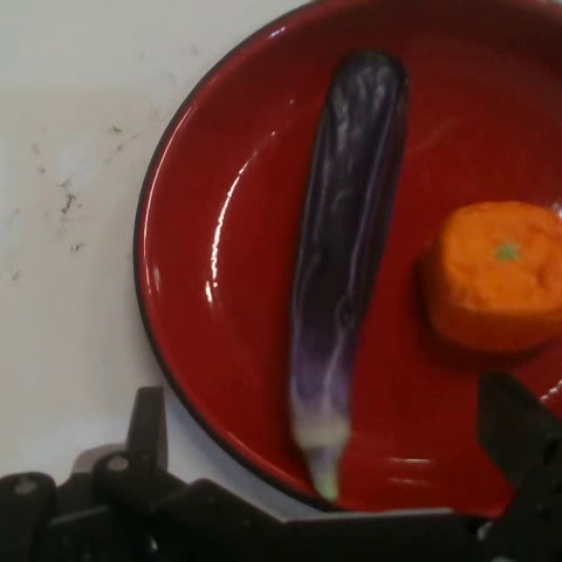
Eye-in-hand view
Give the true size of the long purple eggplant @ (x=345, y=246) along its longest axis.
It's 182 mm long.
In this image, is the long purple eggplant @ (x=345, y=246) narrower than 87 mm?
yep
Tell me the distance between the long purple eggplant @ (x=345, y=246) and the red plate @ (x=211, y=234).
Close to 74 mm.
